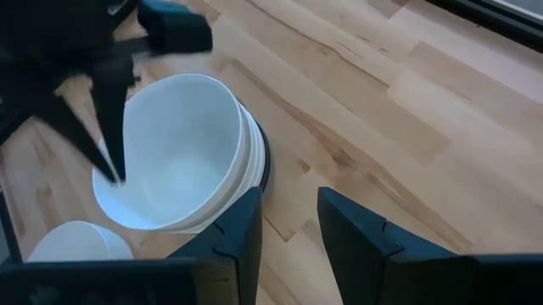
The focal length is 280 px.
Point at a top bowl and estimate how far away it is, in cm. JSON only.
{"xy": [170, 161], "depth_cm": 32.8}
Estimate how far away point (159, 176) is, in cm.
31.9
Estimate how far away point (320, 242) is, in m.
0.326
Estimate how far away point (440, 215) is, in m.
0.294
